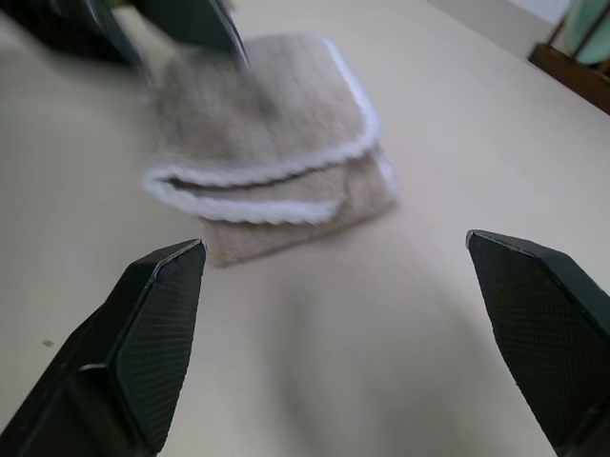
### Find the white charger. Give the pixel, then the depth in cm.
I can't find the white charger in this picture.

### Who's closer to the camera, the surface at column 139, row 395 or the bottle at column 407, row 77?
I can't see the bottle here.

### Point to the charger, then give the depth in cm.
I can't see the charger here.

### The towel at column 276, row 143 closer than 10 centimetres to the lens?
no

### I want to know how far the surface at column 264, row 195 is from the camera. (in cm)
around 18.5 centimetres

